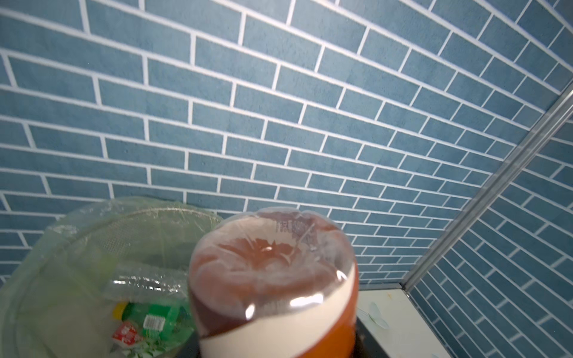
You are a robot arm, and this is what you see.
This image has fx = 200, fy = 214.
camera range to the bin located at x=47, y=248 (mm) ... 245
sensor-to-spot at pixel x=292, y=50 distance (mm) ... 315
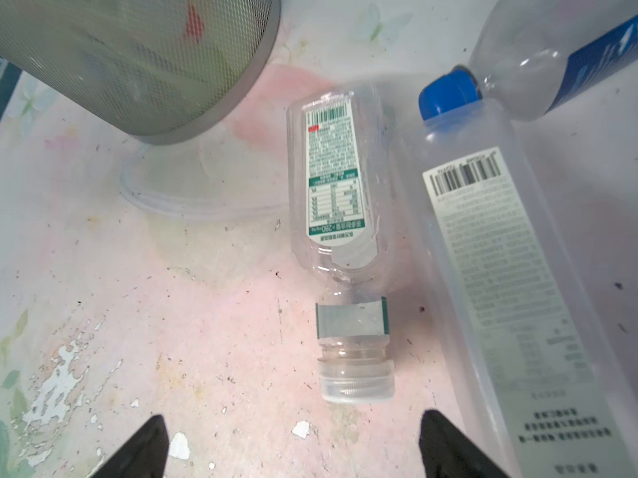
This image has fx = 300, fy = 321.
camera range to the tabletop located at x=180, y=324 (mm) ... 235
sensor-to-spot at pixel x=165, y=407 distance (mm) ... 219
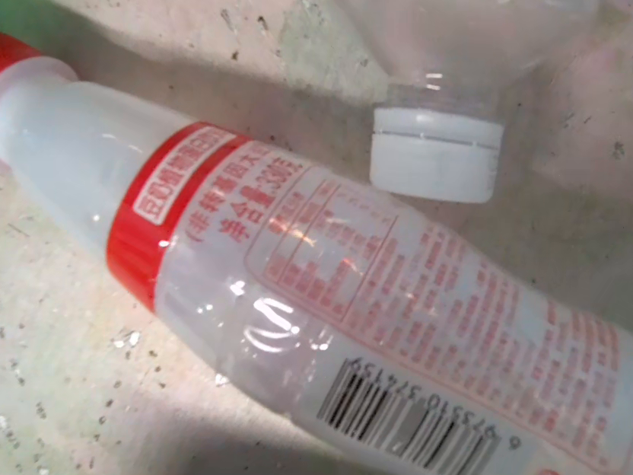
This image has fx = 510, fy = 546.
camera range to the red-capped bottle located at x=377, y=312 (mm) ... 103
sensor-to-spot at pixel x=176, y=323 distance (mm) ... 123
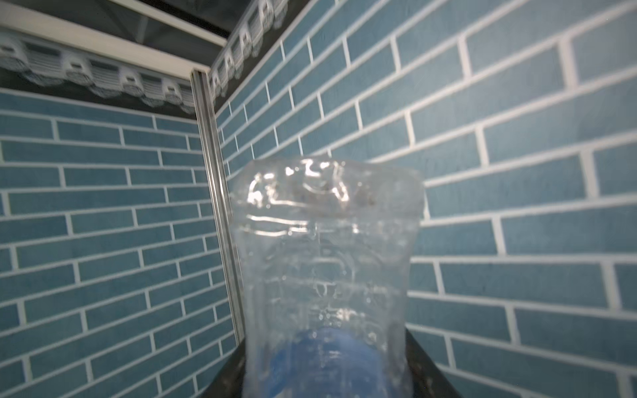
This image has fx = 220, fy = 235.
camera range to the spot at pixel x=493, y=48 (mm) ... 206
sensor-to-spot at pixel x=436, y=47 distance (mm) ... 236
